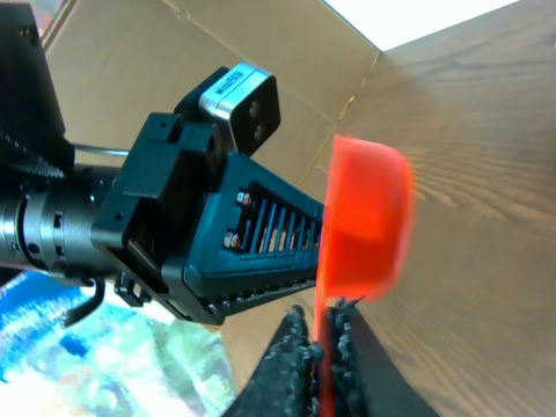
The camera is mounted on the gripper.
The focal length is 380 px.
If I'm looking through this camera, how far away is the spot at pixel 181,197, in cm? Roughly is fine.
The depth is 15 cm.
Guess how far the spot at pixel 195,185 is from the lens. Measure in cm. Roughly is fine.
Roughly 16 cm from the viewpoint.
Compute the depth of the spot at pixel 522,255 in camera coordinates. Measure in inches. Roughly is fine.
13 in from the camera.
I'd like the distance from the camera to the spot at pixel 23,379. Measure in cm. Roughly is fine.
Roughly 86 cm.
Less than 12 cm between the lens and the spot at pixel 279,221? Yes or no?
No.
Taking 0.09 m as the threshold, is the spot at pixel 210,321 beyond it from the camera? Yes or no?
Yes.
